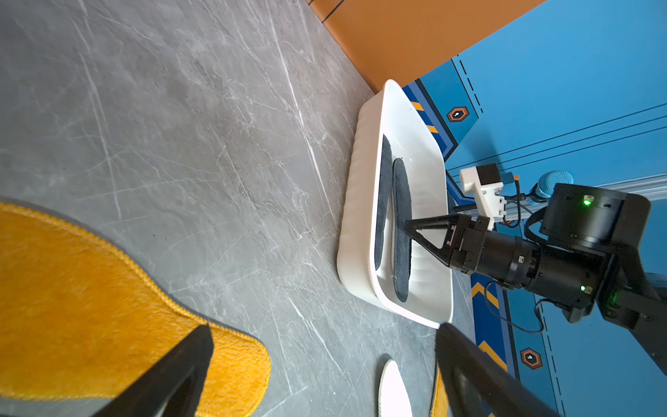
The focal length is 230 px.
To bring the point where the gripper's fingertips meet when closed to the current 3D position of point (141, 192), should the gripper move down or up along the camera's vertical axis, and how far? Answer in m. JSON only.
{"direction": "up", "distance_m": 0.060}

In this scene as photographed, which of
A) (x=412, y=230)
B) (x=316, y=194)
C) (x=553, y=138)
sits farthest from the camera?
(x=553, y=138)

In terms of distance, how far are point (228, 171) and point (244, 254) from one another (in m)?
0.08

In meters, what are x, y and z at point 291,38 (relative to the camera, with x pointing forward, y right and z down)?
(0.345, -0.051, -0.231)

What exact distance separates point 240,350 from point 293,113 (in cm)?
26.1

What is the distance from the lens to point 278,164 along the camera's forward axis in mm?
280

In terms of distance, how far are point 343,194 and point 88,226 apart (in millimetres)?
274

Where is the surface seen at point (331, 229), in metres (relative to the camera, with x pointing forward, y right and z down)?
(0.324, 0.007, 0.031)

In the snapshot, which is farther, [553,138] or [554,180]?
[553,138]

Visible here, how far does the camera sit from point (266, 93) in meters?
0.29

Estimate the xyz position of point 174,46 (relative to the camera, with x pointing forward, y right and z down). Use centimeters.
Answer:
(22.1, -14.4, -14.2)

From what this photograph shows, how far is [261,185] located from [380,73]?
38.4cm

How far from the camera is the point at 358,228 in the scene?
0.955ft

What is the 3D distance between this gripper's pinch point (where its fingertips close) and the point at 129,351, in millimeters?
153

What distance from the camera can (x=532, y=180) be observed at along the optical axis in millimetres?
675

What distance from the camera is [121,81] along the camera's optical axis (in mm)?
186

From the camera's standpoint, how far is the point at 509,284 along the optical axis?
28.5 centimetres

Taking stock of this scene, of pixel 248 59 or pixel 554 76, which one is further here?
pixel 554 76

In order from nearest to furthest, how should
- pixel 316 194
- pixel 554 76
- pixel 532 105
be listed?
1. pixel 316 194
2. pixel 554 76
3. pixel 532 105

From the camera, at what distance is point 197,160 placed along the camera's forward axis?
215mm

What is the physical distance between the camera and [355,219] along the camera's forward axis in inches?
12.05

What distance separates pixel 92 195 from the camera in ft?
0.53

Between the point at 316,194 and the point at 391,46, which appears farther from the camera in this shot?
the point at 391,46

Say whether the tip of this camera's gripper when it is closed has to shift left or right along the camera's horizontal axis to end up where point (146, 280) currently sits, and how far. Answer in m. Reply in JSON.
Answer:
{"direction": "left", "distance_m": 0.132}

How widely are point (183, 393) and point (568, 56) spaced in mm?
661

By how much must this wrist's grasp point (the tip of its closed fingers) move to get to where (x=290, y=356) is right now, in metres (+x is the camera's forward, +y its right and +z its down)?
(0.148, -0.038, 0.097)

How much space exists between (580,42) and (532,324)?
2.093 ft
